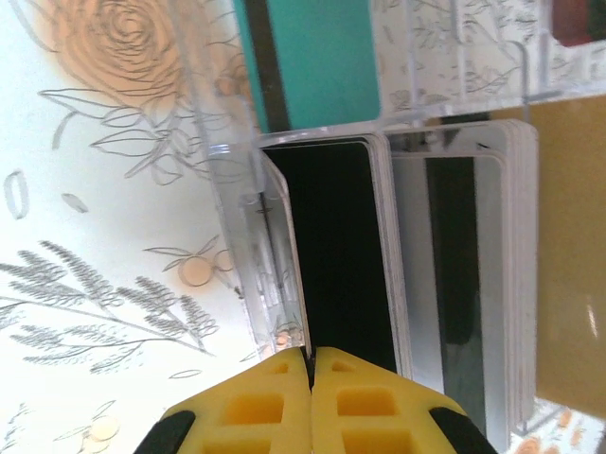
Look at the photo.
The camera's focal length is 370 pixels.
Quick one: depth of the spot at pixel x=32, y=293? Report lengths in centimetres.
10.6 centimetres
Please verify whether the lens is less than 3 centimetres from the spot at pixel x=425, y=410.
no
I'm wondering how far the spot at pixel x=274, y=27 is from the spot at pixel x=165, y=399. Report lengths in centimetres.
13.6 centimetres
